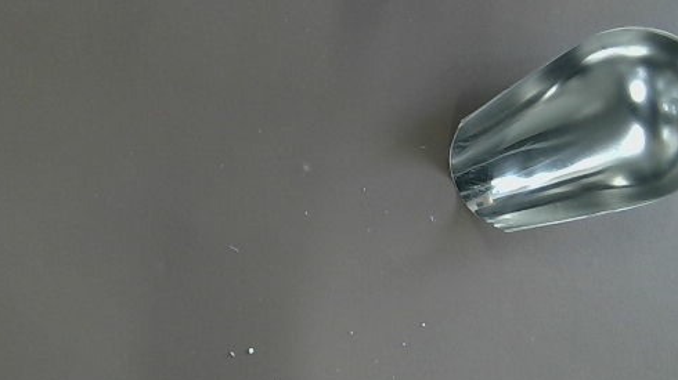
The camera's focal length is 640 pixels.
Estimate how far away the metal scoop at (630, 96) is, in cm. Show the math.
True size ≈ 9.8 cm
Endpoints: (617, 29), (652, 200)
Size in pixels = √((652 − 617)² + (200 − 29)²) = 175 px
Depth = focal length × true size ÷ size in pixels = 640 × 9.8 ÷ 175 = 35.8 cm
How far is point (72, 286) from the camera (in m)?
0.37
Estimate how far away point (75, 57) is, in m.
0.38
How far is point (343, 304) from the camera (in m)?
0.38
